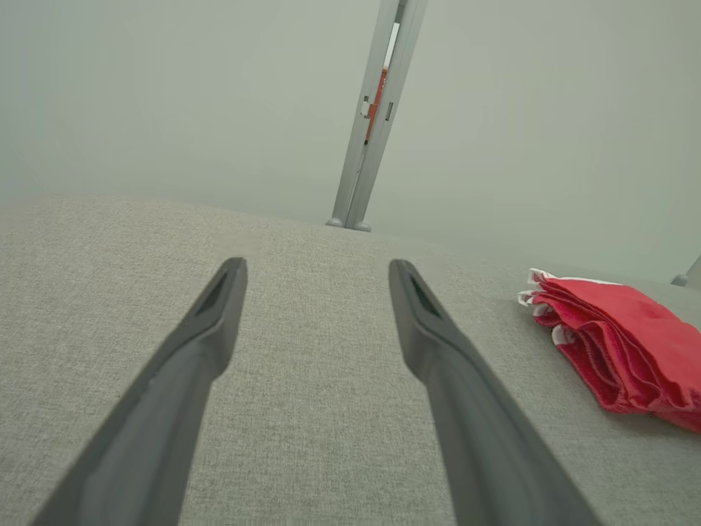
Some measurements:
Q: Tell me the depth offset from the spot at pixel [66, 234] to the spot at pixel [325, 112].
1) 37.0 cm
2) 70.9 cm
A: 1
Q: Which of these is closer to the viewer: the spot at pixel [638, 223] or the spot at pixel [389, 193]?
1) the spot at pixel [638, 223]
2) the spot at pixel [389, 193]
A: 2
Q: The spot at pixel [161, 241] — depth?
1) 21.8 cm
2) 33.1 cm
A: 2
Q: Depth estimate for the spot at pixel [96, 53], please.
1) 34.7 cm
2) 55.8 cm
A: 2
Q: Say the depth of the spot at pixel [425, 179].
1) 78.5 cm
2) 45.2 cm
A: 1
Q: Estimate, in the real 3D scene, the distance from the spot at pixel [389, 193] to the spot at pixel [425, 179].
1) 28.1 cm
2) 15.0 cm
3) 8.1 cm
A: 3
